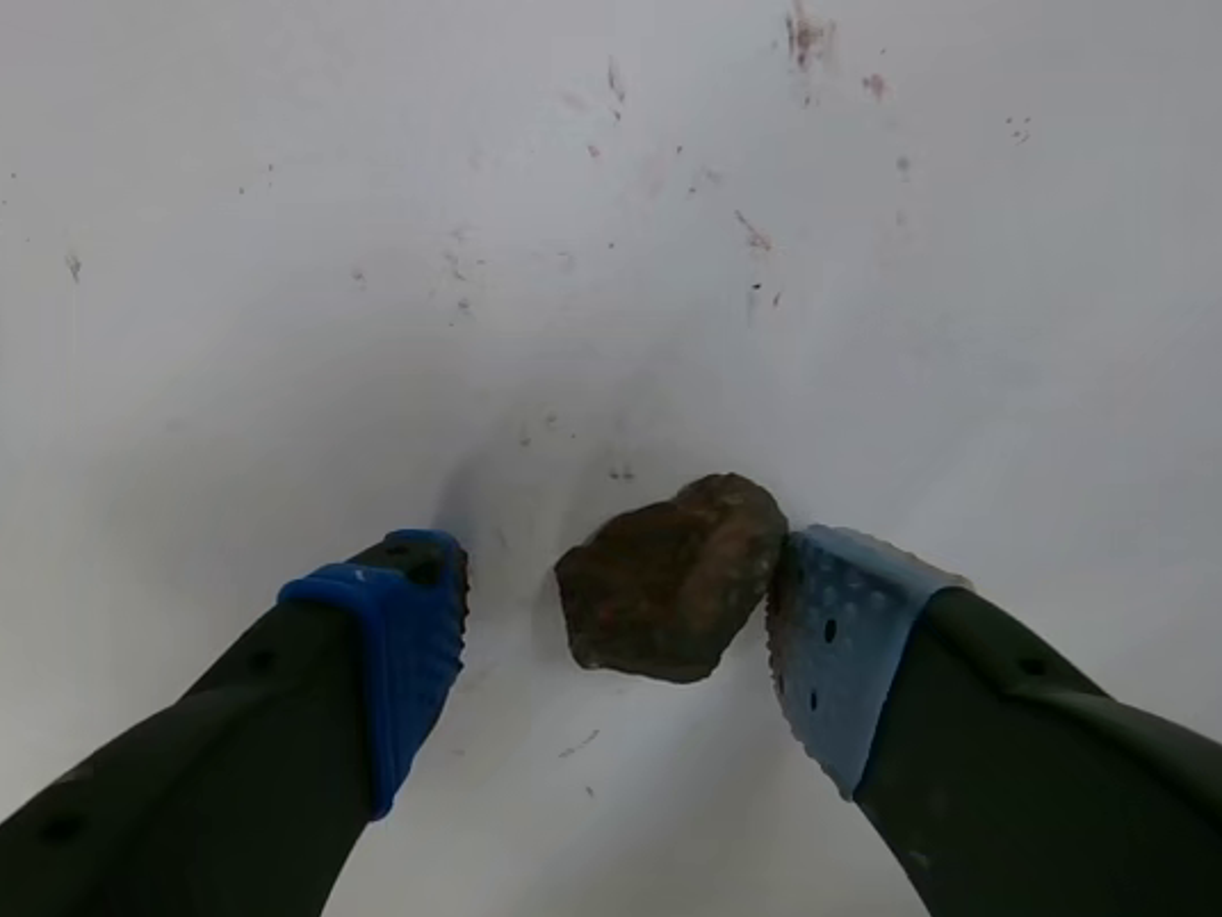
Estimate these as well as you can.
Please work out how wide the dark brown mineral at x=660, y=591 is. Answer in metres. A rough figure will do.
~0.03 metres
